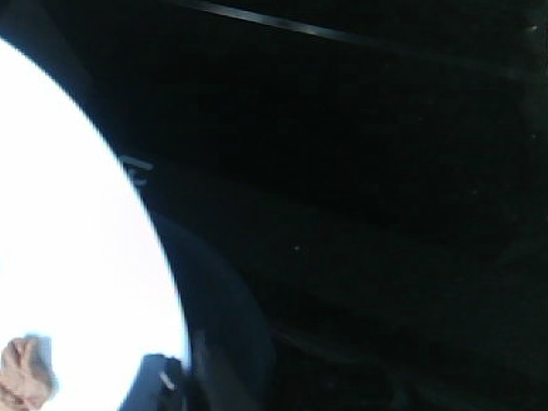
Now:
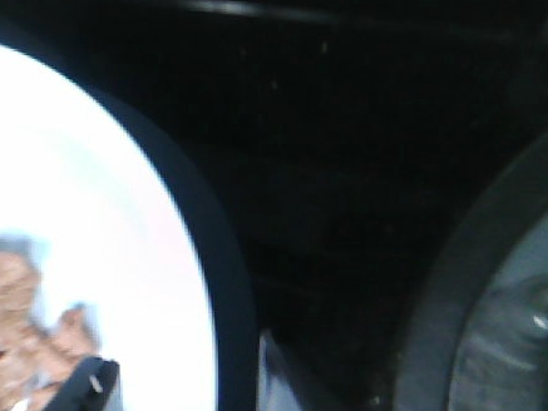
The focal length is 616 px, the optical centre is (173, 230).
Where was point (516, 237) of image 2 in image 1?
out of view
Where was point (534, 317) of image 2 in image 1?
out of view
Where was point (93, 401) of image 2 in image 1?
on the gripper
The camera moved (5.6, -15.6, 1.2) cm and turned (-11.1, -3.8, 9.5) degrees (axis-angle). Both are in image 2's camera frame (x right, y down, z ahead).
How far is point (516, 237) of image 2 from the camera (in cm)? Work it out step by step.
Same point in image 1: out of view, so can't triangulate
Depth ≈ 14.2 cm
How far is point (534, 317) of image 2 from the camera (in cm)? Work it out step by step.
Same point in image 1: out of view, so can't triangulate
Depth ≈ 13.9 cm
